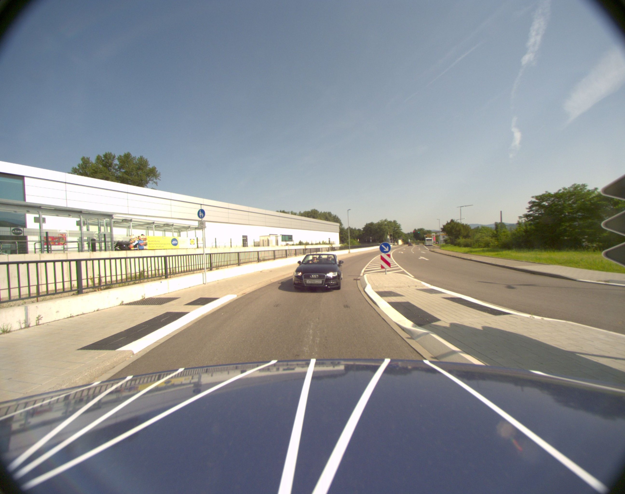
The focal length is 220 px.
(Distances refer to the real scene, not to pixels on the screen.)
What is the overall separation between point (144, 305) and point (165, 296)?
2.68ft

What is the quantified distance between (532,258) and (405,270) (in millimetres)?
11418

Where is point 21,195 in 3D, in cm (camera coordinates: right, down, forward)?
(-2219, -405, 1665)

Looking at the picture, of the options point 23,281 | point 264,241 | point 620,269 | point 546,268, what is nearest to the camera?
point 620,269

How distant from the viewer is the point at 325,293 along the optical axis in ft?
27.1

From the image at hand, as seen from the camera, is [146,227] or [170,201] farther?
[170,201]

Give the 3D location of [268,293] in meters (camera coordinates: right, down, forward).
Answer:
(-1.72, 1.66, 8.33)

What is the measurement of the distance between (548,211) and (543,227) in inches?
78.2

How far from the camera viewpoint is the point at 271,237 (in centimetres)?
3680

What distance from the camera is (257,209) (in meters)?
38.6

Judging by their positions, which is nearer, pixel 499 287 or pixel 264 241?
pixel 499 287

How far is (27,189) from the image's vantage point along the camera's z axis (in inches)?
660

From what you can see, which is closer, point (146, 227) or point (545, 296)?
point (545, 296)

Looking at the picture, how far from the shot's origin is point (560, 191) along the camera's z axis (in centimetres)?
2349

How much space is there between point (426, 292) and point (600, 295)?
5701mm

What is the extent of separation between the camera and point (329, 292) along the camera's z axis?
8.57 meters

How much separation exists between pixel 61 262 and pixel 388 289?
16572 millimetres

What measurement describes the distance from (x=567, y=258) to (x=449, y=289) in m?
14.8

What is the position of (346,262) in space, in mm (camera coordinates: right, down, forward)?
(3464, 1431, 23550)

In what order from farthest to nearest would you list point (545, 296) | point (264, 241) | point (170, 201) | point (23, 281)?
1. point (264, 241)
2. point (170, 201)
3. point (23, 281)
4. point (545, 296)

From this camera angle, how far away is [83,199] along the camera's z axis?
19415 millimetres

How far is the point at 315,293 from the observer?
27.2 ft

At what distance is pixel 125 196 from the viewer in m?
22.0
